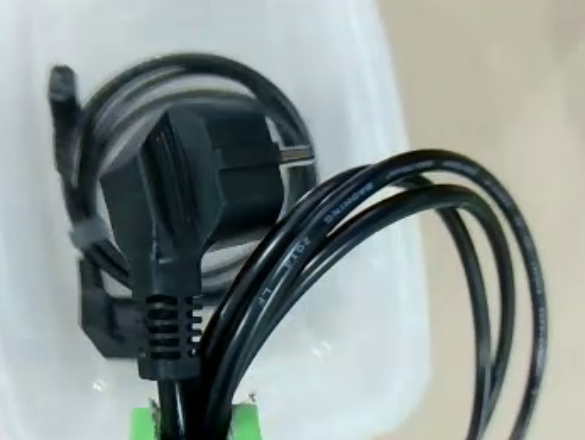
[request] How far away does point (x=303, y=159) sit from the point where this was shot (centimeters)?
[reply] 34.8 centimeters
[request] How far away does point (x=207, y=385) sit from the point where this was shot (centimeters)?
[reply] 13.4 centimeters
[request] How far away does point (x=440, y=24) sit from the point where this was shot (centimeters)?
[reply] 42.6 centimeters
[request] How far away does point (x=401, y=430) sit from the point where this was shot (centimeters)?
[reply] 39.6 centimeters
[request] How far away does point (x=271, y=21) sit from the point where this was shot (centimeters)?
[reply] 39.5 centimeters
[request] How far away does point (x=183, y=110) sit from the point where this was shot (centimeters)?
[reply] 12.7 centimeters
